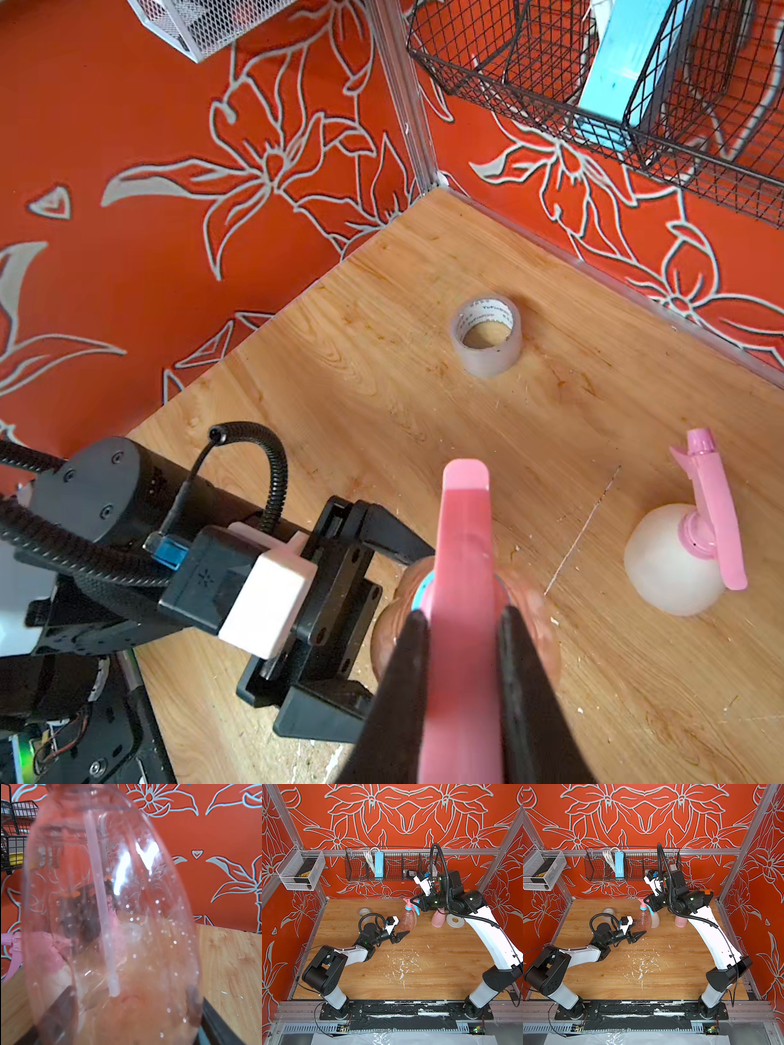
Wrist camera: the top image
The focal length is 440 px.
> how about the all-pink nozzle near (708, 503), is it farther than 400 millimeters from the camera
No.
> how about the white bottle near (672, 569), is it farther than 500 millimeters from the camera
No.
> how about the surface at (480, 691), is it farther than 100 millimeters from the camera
No.
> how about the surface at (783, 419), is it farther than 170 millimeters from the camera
Yes.
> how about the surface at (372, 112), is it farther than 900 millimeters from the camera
No.
